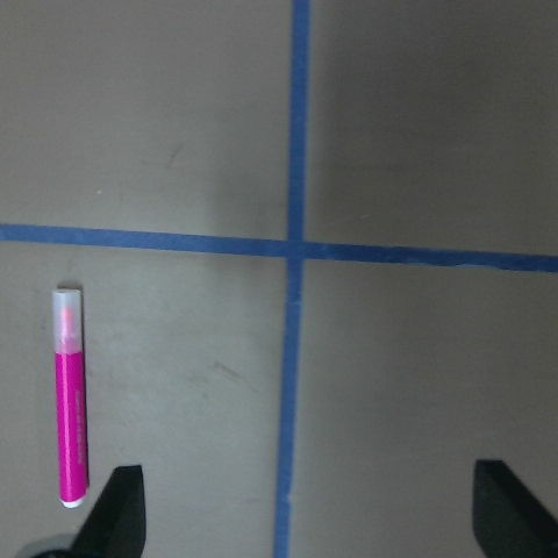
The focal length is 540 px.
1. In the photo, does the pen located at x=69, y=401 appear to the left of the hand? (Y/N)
Y
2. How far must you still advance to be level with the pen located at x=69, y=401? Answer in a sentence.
The approach-axis offset between the TCP and the pen located at x=69, y=401 is 13.9 centimeters.
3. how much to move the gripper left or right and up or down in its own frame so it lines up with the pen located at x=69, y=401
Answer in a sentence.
Aligning the claw with the pen located at x=69, y=401 in the end effector's frame takes 12.1 centimeters left and 2.5 centimeters down.
